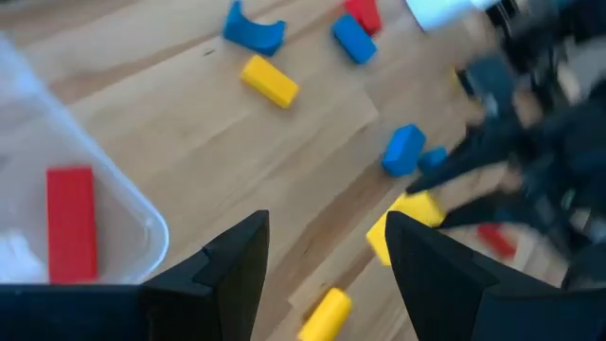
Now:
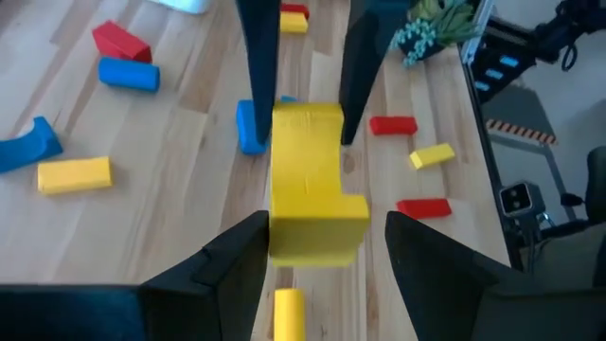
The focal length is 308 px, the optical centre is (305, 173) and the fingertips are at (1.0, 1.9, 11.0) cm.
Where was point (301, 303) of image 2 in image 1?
[343, 313]
